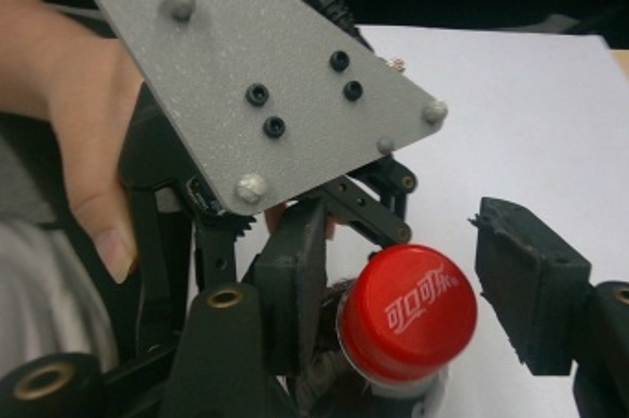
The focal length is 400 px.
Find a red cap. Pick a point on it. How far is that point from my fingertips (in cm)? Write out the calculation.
Where the fingertips would meet: pixel (398, 229), depth ≈ 11.2 cm
Red cap: pixel (410, 312), depth ≈ 8.2 cm
Forward = object depth - fingertip depth = 8.2 - 11.2 = -3.0 cm
Right of the fingertips ≈ 0.0 cm
Down from the fingertips ≈ 1.5 cm
Total distance = √(forward² + right² + down²) = √((-3.0)² + 0.0² + 1.5²) = 3.4 cm
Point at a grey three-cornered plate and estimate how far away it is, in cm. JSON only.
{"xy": [262, 87], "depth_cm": 6.8}
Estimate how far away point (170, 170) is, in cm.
10.0
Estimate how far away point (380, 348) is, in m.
0.078
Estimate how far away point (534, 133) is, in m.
0.416
